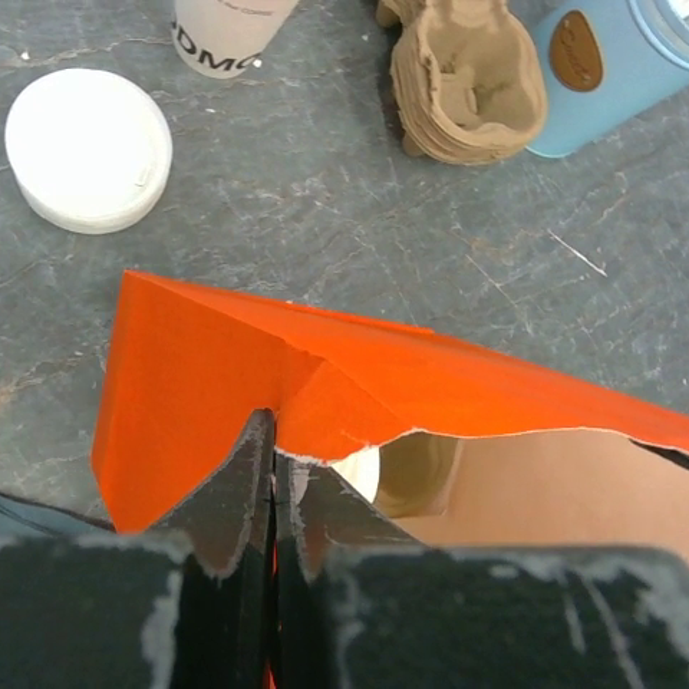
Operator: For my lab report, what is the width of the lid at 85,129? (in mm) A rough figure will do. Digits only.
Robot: 91
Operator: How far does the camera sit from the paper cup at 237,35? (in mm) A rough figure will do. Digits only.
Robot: 383
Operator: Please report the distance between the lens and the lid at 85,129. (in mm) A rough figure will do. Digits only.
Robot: 356
